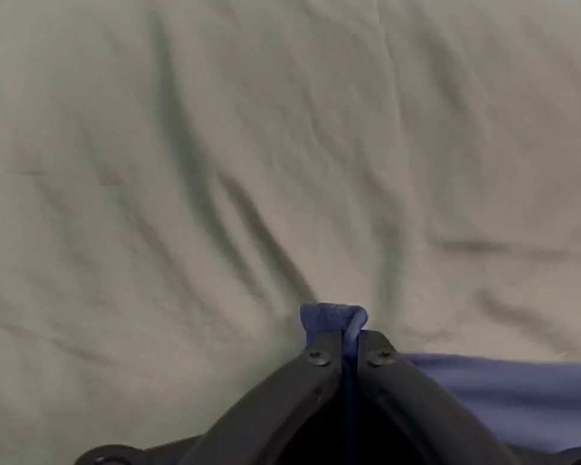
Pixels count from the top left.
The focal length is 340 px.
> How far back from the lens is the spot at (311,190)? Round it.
16 cm
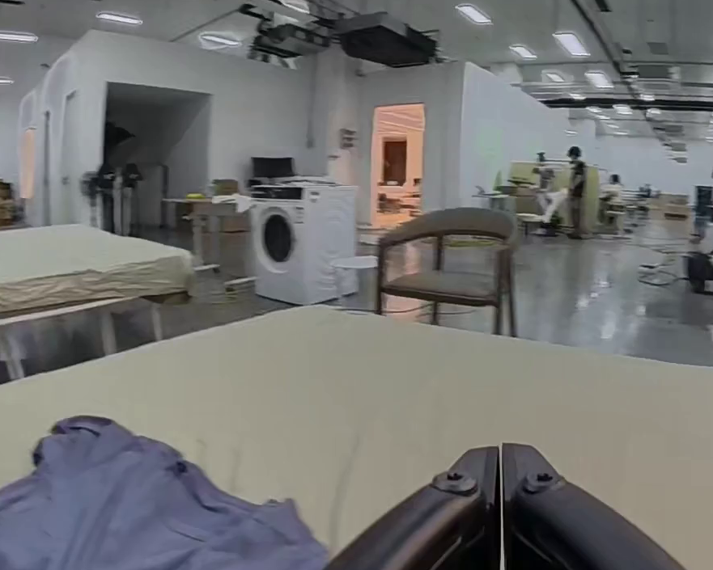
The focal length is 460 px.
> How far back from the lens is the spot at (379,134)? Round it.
844 cm
